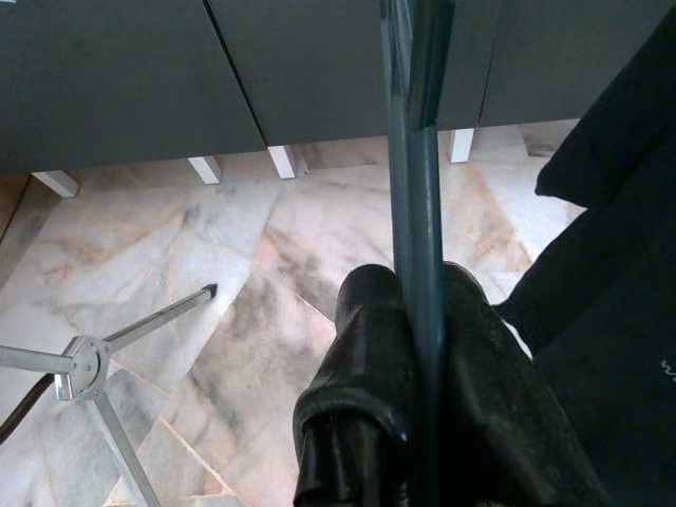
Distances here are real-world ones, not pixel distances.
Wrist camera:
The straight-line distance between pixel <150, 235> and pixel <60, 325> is 27.9cm.
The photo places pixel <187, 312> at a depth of 92.9cm.
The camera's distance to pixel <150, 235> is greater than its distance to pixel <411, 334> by 96.9cm.
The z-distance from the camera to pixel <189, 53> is 61.4cm.
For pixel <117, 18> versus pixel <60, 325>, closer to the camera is pixel <117, 18>.
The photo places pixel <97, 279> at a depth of 100.7cm.
